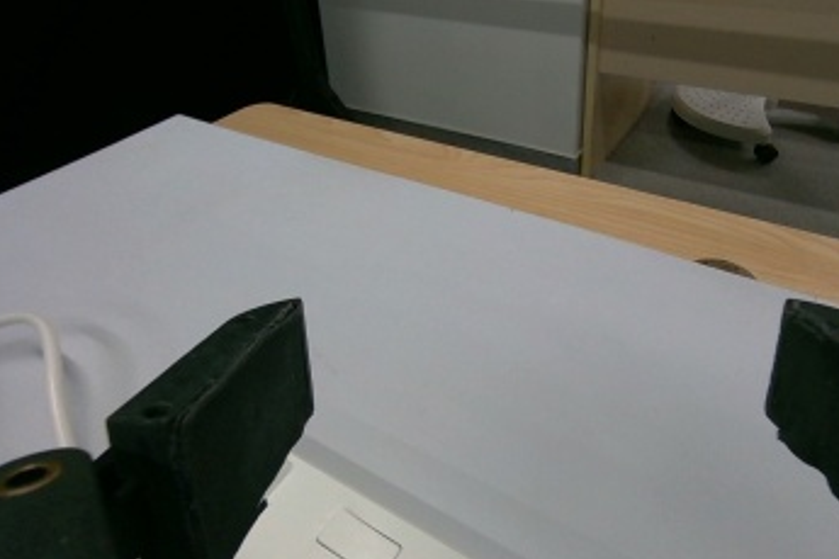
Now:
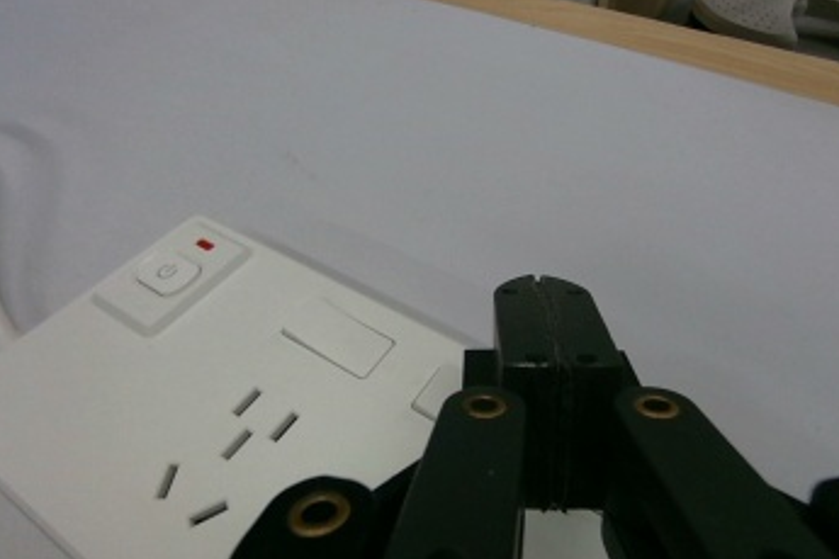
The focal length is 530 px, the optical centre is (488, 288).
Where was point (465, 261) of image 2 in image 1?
[457, 450]
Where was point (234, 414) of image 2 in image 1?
out of view
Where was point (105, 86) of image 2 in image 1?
[163, 282]
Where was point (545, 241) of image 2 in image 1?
[522, 429]
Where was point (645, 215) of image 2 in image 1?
[602, 399]
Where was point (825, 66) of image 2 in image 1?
[761, 228]
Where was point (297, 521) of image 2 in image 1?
on the gripper
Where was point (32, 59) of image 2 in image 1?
[104, 257]
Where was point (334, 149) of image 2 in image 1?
[351, 341]
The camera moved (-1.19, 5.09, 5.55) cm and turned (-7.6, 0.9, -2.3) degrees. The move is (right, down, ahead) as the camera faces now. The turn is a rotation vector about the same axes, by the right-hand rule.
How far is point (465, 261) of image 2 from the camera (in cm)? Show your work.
In image 1: (457, 450)
Lens distortion: small
With the camera's turn undone = (457, 450) rotated by (7.6, -0.9, 2.3) degrees = (445, 374)
Disparity in y = 374 − 261 = 113 px
Pixels from centre = 374 − 288 = 86 px
Depth = (focal length × move down − pixels from centre × move ahead) / disparity = (530 × 5.09 − 86 × 5.55) / 113 = (2697.7 − 477.3) / 113 = 2220.4 / 113 = 19.6 cm
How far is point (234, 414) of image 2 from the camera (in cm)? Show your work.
In image 1: out of view, so can't triangulate
Depth by eye ≈ 12.7 cm
